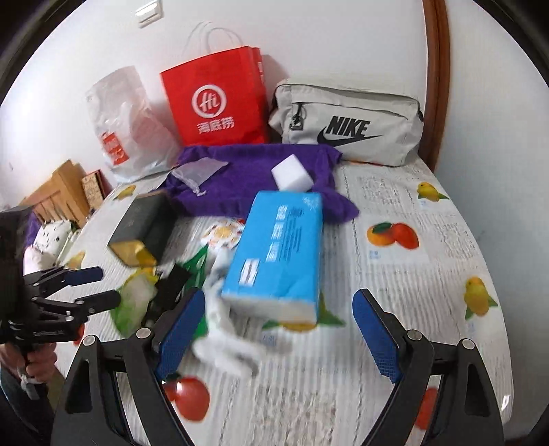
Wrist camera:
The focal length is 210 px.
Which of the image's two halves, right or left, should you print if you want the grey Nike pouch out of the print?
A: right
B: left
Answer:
B
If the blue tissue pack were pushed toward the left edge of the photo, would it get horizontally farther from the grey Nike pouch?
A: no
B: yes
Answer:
B
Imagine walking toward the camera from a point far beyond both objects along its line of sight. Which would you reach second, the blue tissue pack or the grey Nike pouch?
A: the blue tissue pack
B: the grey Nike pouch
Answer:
A
